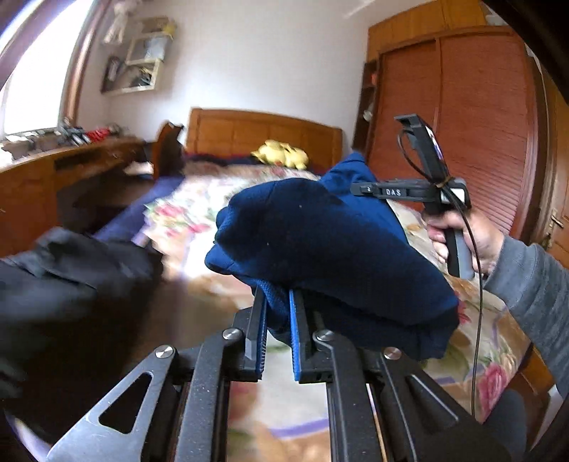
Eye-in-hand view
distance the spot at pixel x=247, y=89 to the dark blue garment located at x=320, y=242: 79 in
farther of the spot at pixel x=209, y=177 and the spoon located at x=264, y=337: not visible
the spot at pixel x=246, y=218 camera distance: 4 in
